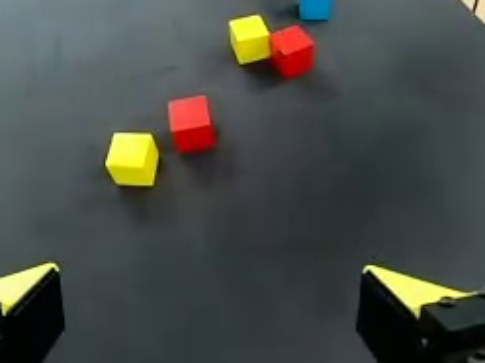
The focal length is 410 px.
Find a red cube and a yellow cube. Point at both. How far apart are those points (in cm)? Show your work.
Red cube: pixel (192, 123), depth ≈ 31.2 cm
Yellow cube: pixel (135, 153), depth ≈ 30.2 cm
Gap across the image ≈ 4.7 cm
Depth gap = 31.2 − 30.2 = 1.0 cm
Straight-line distance = √(gap across the image² + depth gap²) = √(4.7² + 1.0²) = 4.8 cm
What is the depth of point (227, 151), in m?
0.327
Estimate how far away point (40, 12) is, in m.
0.491
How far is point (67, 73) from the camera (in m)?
0.410
